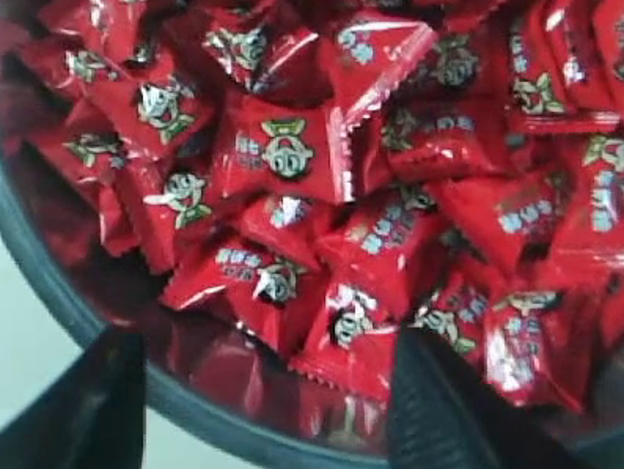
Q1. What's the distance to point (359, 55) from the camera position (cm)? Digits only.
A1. 18

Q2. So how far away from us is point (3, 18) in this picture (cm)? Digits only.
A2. 21

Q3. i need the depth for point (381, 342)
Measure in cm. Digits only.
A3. 19

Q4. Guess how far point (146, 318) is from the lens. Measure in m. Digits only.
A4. 0.20

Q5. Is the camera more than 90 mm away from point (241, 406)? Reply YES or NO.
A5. YES

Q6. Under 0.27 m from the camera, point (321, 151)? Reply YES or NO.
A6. YES

